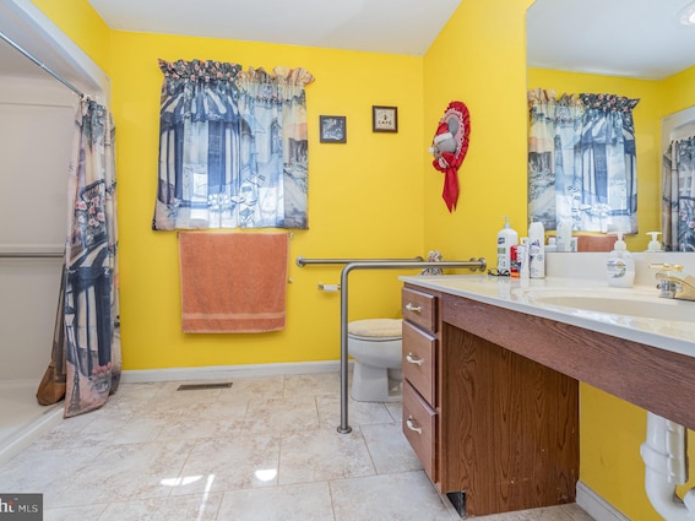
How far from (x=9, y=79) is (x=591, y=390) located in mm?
3417

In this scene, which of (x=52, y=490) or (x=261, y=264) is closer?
(x=52, y=490)

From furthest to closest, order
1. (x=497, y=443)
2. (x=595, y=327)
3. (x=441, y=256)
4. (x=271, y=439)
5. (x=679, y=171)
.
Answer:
1. (x=441, y=256)
2. (x=271, y=439)
3. (x=497, y=443)
4. (x=679, y=171)
5. (x=595, y=327)

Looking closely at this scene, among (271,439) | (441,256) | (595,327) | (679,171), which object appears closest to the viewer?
(595,327)

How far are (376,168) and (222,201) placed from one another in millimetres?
1082

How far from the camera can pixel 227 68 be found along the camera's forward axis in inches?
87.4

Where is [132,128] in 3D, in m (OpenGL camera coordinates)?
(-1.38, 0.85, -2.21)

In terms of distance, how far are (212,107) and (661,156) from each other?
7.48 feet

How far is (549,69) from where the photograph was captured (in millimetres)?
1283

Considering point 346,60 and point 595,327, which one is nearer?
point 595,327

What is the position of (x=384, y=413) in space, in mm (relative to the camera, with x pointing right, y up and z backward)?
(192, -795, -1772)

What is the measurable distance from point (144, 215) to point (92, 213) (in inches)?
15.4

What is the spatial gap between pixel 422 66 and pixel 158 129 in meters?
1.87

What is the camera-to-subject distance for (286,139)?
2.30 meters

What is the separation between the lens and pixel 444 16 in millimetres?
2040

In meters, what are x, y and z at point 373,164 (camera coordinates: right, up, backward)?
(0.18, 0.68, -2.43)

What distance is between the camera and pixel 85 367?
70.5 inches

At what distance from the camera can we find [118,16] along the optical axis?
205cm

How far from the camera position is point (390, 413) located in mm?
1774

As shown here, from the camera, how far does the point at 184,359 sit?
228cm

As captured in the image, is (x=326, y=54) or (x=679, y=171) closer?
(x=679, y=171)

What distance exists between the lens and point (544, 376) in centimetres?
113

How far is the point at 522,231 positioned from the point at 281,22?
186 cm
